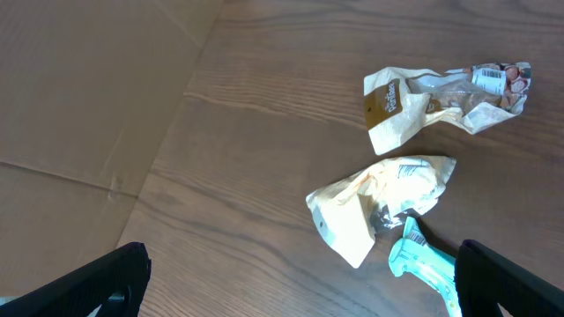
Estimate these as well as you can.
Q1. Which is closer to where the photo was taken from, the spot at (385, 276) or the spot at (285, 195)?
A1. spot at (385, 276)

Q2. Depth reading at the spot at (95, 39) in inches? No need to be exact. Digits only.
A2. 20

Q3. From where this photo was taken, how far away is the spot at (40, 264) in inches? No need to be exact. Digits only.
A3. 20

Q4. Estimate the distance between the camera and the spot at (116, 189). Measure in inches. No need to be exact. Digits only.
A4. 23

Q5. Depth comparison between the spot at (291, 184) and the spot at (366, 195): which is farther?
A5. spot at (291, 184)

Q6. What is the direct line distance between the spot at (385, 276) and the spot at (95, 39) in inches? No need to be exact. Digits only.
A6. 24

